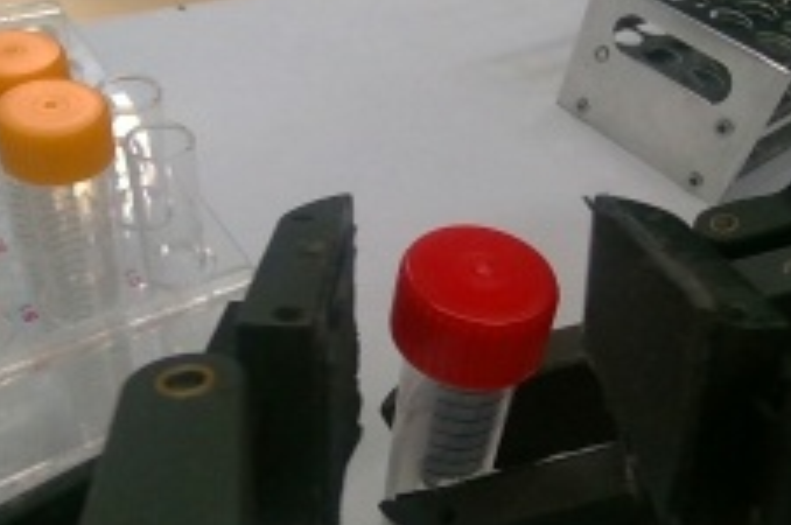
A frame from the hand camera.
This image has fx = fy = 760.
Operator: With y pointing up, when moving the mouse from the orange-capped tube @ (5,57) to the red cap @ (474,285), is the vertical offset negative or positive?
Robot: negative
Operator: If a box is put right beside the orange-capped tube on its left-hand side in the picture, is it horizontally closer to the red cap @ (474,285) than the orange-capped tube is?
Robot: no
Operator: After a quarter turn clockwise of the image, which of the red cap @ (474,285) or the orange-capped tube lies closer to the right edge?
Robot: the orange-capped tube
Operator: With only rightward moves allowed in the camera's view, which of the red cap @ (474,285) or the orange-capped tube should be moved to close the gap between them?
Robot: the orange-capped tube
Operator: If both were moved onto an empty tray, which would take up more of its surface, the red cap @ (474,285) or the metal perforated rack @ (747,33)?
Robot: the metal perforated rack
